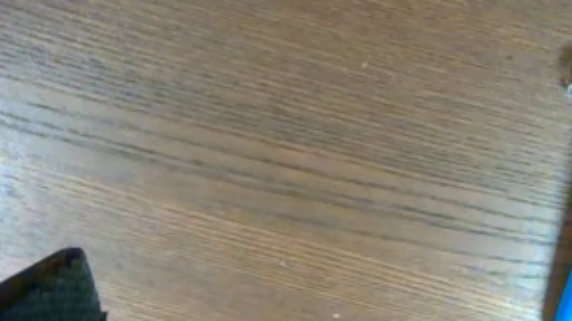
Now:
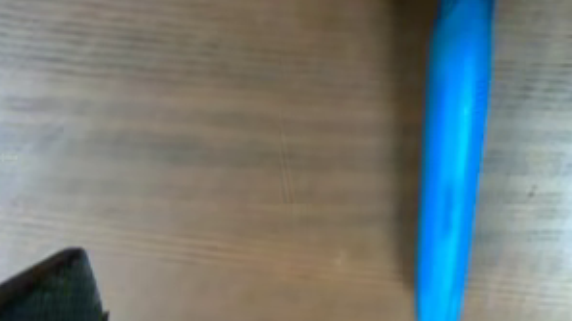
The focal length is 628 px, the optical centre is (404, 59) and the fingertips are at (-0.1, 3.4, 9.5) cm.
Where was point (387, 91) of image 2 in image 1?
[565, 200]
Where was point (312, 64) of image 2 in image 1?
[530, 180]
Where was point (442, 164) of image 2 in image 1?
out of view
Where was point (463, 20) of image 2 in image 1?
out of view
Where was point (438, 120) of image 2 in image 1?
out of view
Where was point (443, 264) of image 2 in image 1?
out of view
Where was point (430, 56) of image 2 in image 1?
out of view
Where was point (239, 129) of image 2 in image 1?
[476, 212]
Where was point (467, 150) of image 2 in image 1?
out of view
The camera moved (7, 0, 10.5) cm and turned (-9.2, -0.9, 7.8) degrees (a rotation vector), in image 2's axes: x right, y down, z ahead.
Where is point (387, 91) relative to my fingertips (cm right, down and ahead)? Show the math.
Same point in image 1: (565, 200)
Lens distortion: small
With the camera's turn undone = (565, 200) rotated by (9.2, 0.9, -7.8) degrees = (583, 74)
Parallax in x = 583 - 387 = 196 px
Pixels from centre = 583 - 404 = 179 px
Depth = (focal length * move right - pixels from centre * move ahead) / parallax = (628 * 7 - 179 * 10.5) / 196 = (4396 - 1879.5) / 196 = 2516.5 / 196 = 12.8 cm
Right of the camera = (x - centre x) * depth / focal length = (387 - 404) * 12.8 / 628 = -0.3 cm
Down from the camera = (y - centre y) * depth / focal length = (91 - 59) * 12.8 / 628 = 0.7 cm
From the fingertips = (right, down, depth) - fingertips = (-0.3, 0.7, 12.8) - (-0.1, 3.4, 9.5) = (-0.2, -2.7, 3.3) cm
Between the fingers? no
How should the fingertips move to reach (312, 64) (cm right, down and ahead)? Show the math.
Same point in image 1: (530, 180)
Lens distortion: small
With the camera's turn undone = (530, 180) rotated by (9.2, 0.9, -7.8) degrees = (547, 60)
Parallax in x = 547 - 312 = 235 px
Pixels from centre = 547 - 404 = 143 px
Depth = (focal length * move right - pixels from centre * move ahead) / parallax = (628 * 7 - 143 * 10.5) / 235 = (4396 - 1501.5) / 235 = 2894.5 / 235 = 12.3 cm
Right of the camera = (x - centre x) * depth / focal length = (312 - 404) * 12.3 / 628 = -1.8 cm
Down from the camera = (y - centre y) * depth / focal length = (64 - 59) * 12.3 / 628 = 0.1 cm
From the fingertips = (right, down, depth) - fingertips = (-1.8, 0.1, 12.3) - (-0.1, 3.4, 9.5) = (-1.7, -3.3, 2.8) cm
Between the fingers? no
